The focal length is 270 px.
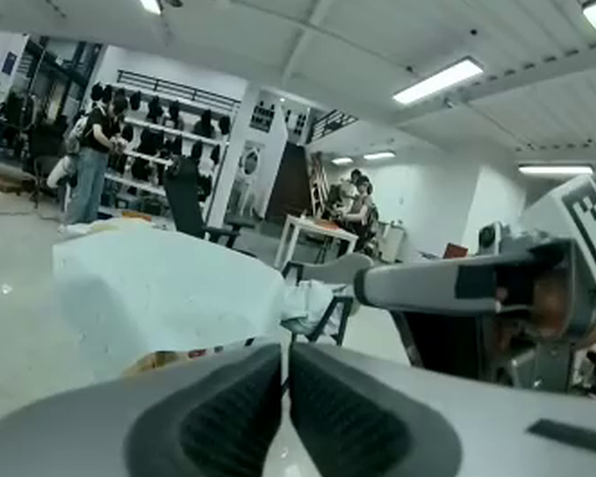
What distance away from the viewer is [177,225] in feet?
5.489

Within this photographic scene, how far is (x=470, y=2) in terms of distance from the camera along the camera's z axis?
150.4 cm

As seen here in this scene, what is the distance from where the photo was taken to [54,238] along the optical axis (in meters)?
2.161

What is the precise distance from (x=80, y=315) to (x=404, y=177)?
19.847 feet

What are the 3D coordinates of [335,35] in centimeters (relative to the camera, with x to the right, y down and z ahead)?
(45.0, -224.6, 253.6)

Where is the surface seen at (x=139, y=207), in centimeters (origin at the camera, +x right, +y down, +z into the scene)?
(-225.2, -40.9, 348.8)

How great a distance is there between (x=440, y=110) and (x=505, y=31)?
1615mm

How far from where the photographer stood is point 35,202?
2.785 m

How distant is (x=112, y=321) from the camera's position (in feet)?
1.579

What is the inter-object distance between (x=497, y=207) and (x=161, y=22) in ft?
19.851

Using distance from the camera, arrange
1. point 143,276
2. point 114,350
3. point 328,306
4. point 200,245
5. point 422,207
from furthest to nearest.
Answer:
point 422,207, point 328,306, point 200,245, point 143,276, point 114,350

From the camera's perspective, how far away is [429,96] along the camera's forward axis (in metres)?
3.391

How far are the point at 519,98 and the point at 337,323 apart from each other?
338.4 cm

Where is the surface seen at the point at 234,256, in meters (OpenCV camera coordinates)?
(-0.241, 0.071, 1.027)

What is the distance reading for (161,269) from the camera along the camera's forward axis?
0.675m

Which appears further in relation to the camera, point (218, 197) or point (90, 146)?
point (218, 197)

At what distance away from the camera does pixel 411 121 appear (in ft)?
12.818

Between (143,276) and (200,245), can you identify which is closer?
(143,276)

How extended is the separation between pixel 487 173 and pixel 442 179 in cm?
86.0

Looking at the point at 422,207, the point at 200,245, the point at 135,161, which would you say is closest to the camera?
the point at 200,245

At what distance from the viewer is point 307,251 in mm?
4123

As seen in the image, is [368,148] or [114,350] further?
[368,148]

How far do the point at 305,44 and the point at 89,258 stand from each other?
3.101 m
